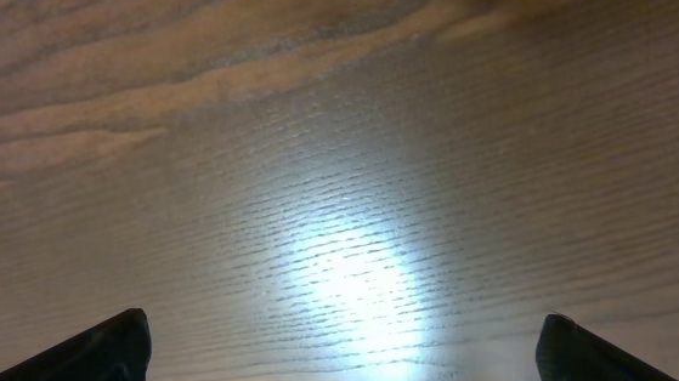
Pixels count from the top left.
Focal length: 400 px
Operator: In this picture, how far from the camera is point (344, 350) in millimeters? Answer in JSON.
Robot: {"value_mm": 233}
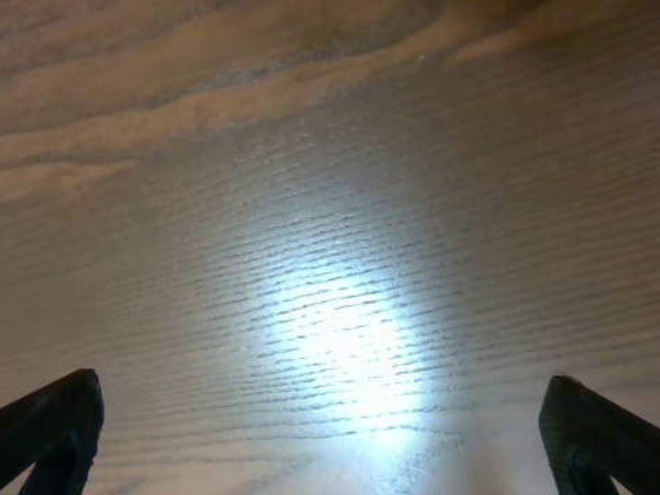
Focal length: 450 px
Operator: In this picture, how far from the camera is point (623, 237) in millimeters? Answer in JSON.
Robot: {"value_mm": 186}
